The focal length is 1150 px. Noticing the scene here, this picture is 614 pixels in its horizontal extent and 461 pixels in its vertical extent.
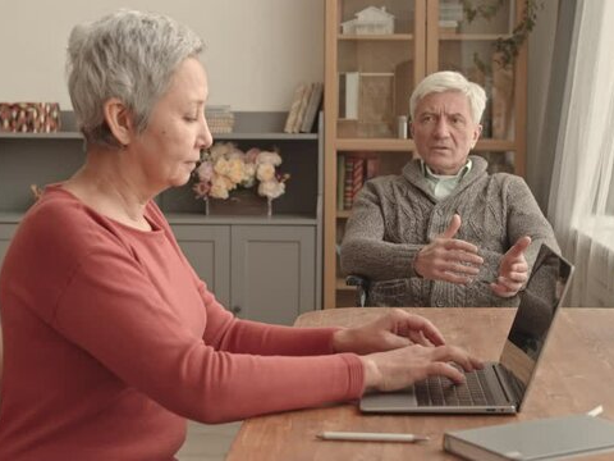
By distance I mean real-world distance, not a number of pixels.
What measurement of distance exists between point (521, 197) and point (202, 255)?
1.82 meters

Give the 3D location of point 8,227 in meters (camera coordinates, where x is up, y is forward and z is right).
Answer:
(0.01, 4.89, -1.26)

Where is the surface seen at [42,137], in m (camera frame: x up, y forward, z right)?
(0.40, 5.05, -1.15)

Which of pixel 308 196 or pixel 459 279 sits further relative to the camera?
pixel 308 196

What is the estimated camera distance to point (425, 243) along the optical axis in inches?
133

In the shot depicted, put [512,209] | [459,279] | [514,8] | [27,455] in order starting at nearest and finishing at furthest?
[27,455] < [459,279] < [512,209] < [514,8]

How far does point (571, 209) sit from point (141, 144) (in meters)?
2.55

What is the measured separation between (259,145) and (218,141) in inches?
8.2

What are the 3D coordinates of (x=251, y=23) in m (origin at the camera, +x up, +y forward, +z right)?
(0.92, 5.12, -0.25)

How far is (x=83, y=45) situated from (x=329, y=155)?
300 centimetres

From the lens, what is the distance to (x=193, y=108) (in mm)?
1872

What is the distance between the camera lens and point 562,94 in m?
4.34

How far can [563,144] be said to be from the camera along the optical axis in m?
4.21

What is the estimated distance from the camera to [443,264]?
110 inches

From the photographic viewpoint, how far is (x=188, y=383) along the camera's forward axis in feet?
5.40

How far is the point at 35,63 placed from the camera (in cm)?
522

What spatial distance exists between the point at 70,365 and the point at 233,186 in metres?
3.16

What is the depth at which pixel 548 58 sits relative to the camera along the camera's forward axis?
15.2ft

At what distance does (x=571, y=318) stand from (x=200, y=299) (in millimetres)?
927

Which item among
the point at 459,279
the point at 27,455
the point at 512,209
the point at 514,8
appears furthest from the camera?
the point at 514,8

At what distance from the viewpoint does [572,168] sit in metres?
4.06

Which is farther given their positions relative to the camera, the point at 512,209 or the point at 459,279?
the point at 512,209
